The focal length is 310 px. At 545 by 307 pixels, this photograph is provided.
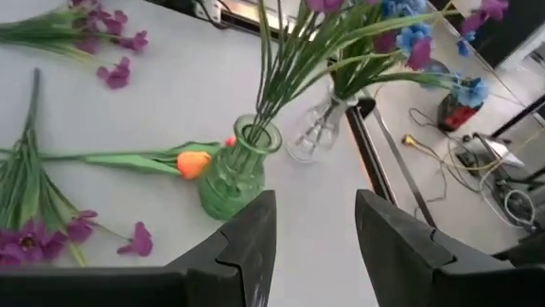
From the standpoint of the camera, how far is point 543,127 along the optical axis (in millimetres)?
3631

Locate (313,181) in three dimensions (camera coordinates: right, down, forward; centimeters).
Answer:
(6.7, 4.5, 49.4)

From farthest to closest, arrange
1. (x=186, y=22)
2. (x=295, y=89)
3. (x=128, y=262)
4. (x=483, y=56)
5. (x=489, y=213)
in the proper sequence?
(x=483, y=56) → (x=489, y=213) → (x=186, y=22) → (x=128, y=262) → (x=295, y=89)

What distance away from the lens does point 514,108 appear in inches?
167.24

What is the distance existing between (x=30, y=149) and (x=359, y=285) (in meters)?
0.419

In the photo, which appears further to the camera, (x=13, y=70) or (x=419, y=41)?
(x=13, y=70)

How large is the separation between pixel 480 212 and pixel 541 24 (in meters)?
3.810

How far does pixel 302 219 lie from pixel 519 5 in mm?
5902

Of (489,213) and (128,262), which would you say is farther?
(489,213)

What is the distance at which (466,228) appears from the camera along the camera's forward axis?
7.233ft

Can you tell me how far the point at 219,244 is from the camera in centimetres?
6.7

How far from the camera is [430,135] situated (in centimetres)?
288.5

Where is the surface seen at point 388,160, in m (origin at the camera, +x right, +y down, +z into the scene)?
(0.900, 0.055, 2.335)

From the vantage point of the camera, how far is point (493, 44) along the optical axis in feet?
15.613

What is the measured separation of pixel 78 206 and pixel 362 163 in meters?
0.450

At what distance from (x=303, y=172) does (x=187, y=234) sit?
21.0cm

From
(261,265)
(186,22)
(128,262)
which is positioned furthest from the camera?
(186,22)

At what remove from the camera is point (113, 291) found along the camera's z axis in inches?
1.43

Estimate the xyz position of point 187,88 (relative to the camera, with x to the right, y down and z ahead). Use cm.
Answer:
(-13.7, -10.6, 50.7)

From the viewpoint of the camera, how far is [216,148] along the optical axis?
436mm

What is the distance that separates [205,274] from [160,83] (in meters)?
0.494

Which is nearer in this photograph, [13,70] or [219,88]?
[13,70]

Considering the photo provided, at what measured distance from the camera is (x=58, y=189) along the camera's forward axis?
330 mm
